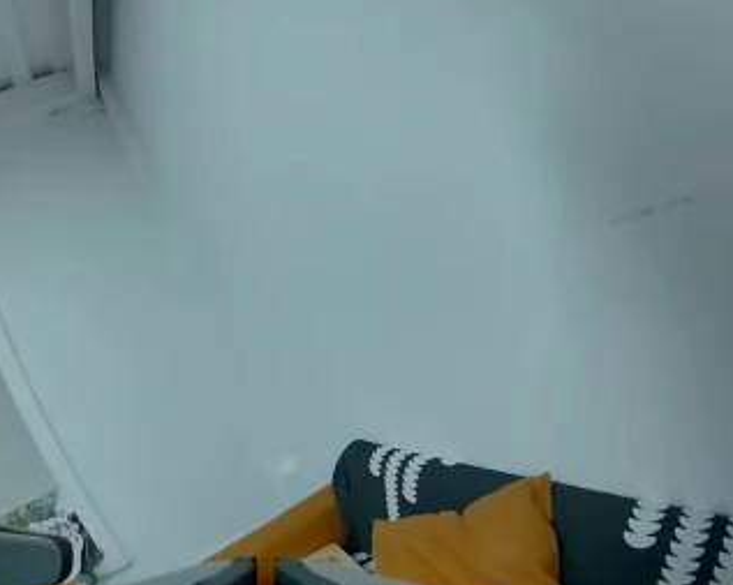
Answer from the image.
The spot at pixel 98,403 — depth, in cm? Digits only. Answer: 117.3
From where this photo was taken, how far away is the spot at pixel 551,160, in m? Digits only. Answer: 0.438
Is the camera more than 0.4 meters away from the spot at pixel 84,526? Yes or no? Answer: Yes.
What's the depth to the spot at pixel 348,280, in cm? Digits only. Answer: 77.3
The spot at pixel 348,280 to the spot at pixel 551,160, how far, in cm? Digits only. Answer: 45.1
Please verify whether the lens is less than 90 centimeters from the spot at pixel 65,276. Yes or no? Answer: No.
